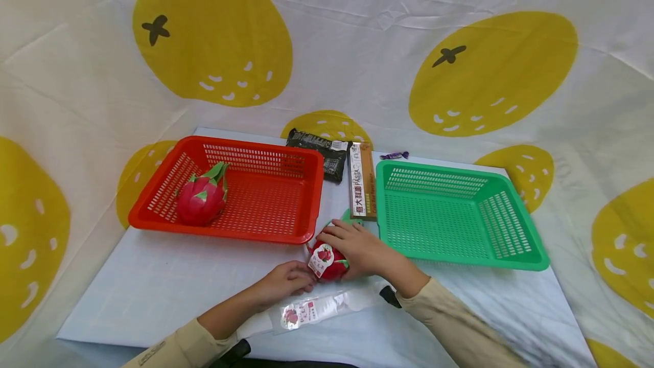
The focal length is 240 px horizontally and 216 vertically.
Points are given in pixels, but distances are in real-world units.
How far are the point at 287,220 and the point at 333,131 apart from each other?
0.34 metres

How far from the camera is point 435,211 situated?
2.121 ft

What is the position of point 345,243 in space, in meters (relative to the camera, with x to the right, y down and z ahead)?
(0.032, 0.122, 0.429)

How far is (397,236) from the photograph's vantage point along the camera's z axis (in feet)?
1.91

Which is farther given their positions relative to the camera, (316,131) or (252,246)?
(316,131)

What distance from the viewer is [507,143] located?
2.249ft

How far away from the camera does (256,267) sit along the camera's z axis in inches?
19.83

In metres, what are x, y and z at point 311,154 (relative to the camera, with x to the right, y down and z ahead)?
(-0.040, -0.076, 0.573)

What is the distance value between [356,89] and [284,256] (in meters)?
0.49

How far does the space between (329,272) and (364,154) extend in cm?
40.1

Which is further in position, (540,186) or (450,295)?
(540,186)

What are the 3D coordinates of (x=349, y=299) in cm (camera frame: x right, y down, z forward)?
(4.4, 26.6, 48.6)

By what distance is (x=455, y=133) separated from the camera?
67.4 cm

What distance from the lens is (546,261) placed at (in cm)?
47.3

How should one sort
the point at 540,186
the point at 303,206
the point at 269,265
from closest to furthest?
1. the point at 269,265
2. the point at 303,206
3. the point at 540,186

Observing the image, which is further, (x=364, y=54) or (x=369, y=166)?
(x=369, y=166)

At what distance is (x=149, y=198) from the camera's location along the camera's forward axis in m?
0.47

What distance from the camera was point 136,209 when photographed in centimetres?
44.0

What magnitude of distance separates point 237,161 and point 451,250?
597 mm

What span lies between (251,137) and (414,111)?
0.49m

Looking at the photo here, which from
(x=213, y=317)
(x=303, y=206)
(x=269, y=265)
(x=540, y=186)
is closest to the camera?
(x=213, y=317)

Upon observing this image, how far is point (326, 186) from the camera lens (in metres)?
0.67

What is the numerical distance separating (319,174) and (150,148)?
1.318 feet
